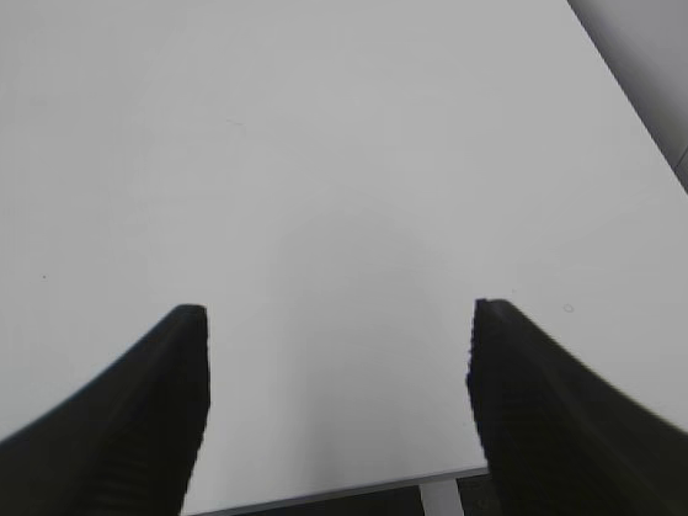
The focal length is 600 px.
Q: The point at x=492, y=20 or the white table leg located at x=443, y=511, farther from camera?
A: point at x=492, y=20
Q: Which one is less deep in the scene, the point at x=213, y=174 or the point at x=447, y=399?
A: point at x=447, y=399
Q: Who's farther from the camera here, the point at x=617, y=325 or the point at x=550, y=388?
A: point at x=617, y=325
